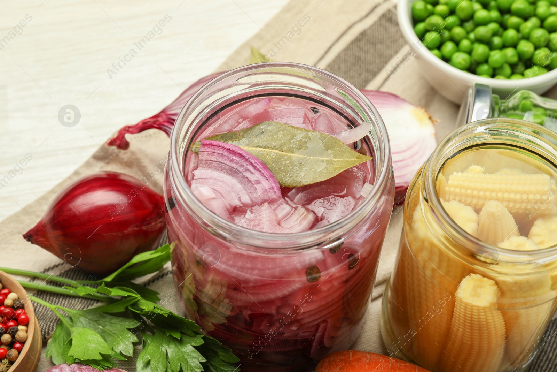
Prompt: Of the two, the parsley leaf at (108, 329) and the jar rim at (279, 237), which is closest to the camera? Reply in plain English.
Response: Comparing how far the parsley leaf at (108, 329) and the jar rim at (279, 237) are from the camera, the nearer is the jar rim.

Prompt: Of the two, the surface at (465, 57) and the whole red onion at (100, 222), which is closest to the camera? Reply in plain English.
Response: Comparing how far the surface at (465, 57) and the whole red onion at (100, 222) are from the camera, the nearer is the whole red onion at (100, 222).

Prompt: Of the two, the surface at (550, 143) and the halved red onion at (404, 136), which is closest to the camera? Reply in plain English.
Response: Comparing how far the surface at (550, 143) and the halved red onion at (404, 136) are from the camera, the nearer is the surface at (550, 143).

